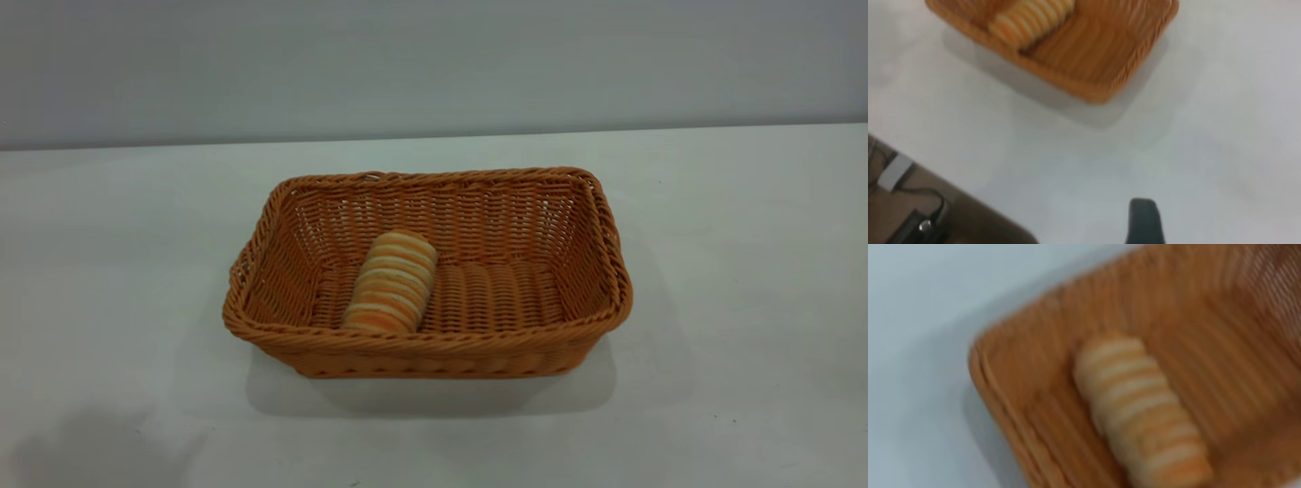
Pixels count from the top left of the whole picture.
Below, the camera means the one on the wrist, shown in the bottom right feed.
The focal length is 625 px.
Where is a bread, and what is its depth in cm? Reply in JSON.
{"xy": [1141, 415], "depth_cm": 46.1}
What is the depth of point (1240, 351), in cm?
54.2
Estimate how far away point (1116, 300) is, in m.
0.500
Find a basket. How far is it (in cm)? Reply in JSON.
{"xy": [1015, 417], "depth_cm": 42.0}
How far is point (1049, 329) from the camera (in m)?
0.478
